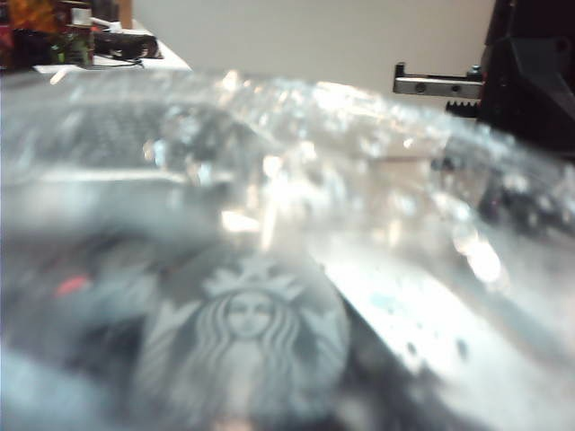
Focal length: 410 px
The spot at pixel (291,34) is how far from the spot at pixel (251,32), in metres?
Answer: ~0.18 m
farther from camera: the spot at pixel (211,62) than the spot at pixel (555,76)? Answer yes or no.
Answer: yes
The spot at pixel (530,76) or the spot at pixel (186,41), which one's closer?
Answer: the spot at pixel (530,76)
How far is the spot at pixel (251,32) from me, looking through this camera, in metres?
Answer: ~1.81 m
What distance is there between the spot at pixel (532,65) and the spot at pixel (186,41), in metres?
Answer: ~1.88 m
